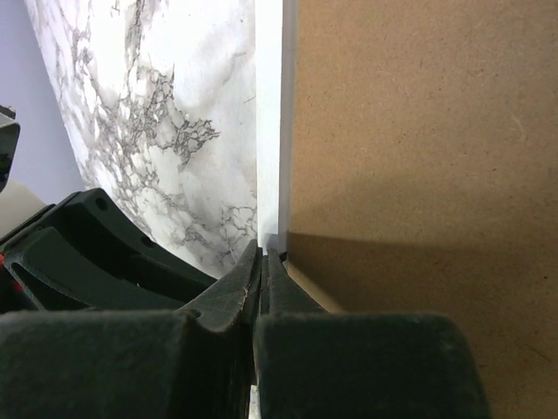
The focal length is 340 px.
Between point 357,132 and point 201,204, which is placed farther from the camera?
point 201,204

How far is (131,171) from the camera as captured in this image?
351mm

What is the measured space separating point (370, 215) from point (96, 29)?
32.3 cm

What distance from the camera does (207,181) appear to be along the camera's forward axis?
0.716ft

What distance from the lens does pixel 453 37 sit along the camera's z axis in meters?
0.075

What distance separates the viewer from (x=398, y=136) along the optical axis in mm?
93

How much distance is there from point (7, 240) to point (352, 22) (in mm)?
168

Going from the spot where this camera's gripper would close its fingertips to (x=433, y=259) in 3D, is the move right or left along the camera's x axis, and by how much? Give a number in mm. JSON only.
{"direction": "right", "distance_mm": 50}

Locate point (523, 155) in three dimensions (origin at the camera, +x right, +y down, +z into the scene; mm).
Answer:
(52, -12, 72)

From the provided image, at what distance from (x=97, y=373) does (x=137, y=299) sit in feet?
0.468

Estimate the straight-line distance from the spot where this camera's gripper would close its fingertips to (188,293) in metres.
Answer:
0.070

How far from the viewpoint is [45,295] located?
14.3cm

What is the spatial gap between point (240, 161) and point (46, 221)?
99mm

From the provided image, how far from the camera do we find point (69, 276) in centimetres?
14.5

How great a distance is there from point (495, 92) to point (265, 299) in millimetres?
72

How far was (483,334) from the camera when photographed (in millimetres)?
93

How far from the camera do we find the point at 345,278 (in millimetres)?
129

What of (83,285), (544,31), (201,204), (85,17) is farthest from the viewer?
(85,17)

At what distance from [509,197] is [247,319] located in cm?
6.6

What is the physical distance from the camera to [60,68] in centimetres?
48.9

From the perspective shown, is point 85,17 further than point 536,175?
Yes

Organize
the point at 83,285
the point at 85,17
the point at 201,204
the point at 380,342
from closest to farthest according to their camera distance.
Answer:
1. the point at 380,342
2. the point at 83,285
3. the point at 201,204
4. the point at 85,17

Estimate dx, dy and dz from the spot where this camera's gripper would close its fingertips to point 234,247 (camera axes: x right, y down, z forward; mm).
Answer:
(-24, 3, 67)

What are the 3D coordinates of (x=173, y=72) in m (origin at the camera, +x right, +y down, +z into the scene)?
(-0.067, -0.087, 0.211)

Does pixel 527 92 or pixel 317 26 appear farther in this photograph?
pixel 317 26

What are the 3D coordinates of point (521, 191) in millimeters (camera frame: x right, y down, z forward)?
(53, -5, 75)

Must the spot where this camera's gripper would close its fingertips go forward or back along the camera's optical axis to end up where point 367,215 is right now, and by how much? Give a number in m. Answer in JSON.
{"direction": "back", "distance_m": 0.039}
